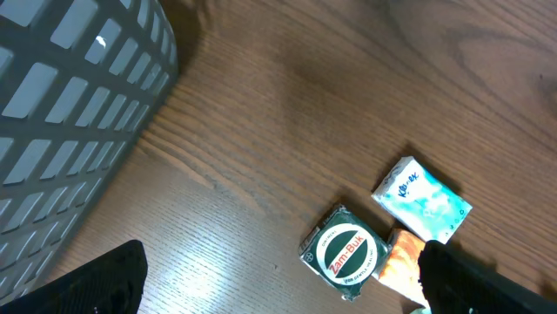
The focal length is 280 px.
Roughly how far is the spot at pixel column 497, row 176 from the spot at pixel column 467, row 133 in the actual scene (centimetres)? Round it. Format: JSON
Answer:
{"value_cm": 5}
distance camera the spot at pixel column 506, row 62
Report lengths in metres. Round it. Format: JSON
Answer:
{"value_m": 0.29}
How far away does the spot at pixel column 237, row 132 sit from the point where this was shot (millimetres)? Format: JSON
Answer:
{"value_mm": 289}
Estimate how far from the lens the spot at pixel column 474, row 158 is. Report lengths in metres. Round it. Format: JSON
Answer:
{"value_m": 0.29}
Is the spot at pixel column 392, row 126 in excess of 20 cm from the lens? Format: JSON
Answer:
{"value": true}
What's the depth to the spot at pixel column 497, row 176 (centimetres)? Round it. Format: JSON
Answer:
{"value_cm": 29}
